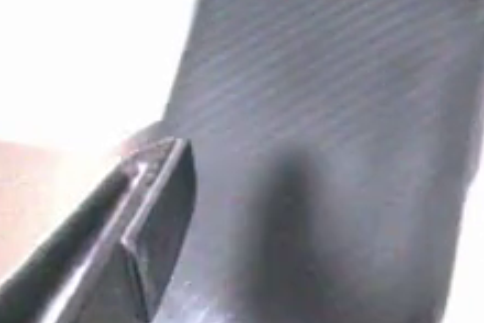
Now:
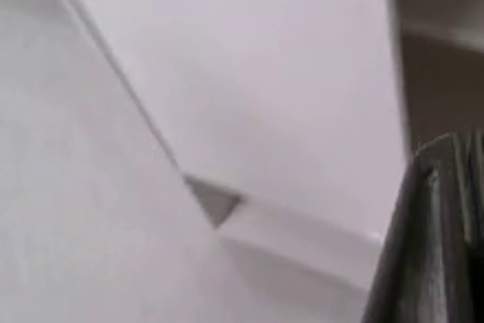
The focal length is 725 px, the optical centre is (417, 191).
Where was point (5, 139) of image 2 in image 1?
out of view
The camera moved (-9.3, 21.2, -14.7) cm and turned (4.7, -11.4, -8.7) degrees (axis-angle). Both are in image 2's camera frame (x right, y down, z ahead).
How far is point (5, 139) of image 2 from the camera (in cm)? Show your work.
In image 1: out of view, so can't triangulate
Depth ≈ 105.0 cm
